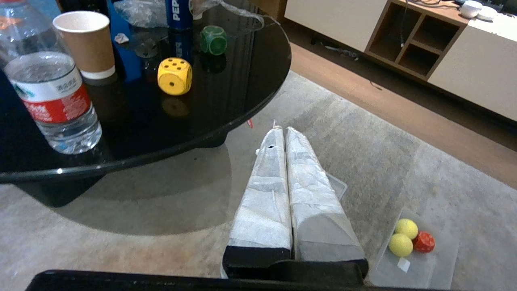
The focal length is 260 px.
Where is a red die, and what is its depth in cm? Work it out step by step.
Position in the image: (424, 239)
Edge pixels: (419, 251), (430, 233)
Apparent span = sqrt((430 - 419)**2 + (251 - 233)**2) = 21 px
Actual span ~ 6.5 cm
Depth = focal length * actual span / apparent span = 260 * 6.5 / 21 = 80.5 cm
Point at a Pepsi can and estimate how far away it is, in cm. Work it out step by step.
Position in the image: (180, 21)
Edge pixels: (166, 15), (191, 14)
Apparent span = sqrt((191 - 166)**2 + (15 - 14)**2) = 25 px
Actual span ~ 6.0 cm
Depth = focal length * actual span / apparent span = 260 * 6.0 / 25 = 62.4 cm
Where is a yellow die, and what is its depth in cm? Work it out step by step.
Position in the image: (175, 69)
Edge pixels: (174, 57), (174, 95)
Apparent span = 95 - 57 = 38 px
Actual span ~ 6.6 cm
Depth = focal length * actual span / apparent span = 260 * 6.6 / 38 = 45.2 cm
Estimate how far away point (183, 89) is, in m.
0.47
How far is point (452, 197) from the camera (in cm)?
101.3
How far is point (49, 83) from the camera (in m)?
0.29
